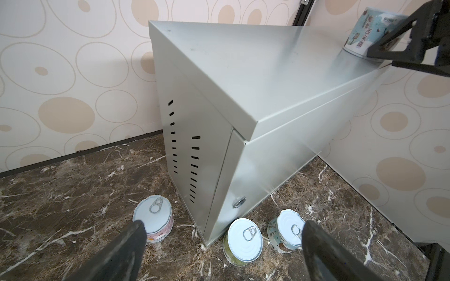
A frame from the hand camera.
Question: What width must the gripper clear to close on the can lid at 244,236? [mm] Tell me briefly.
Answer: Around 73 millimetres across.

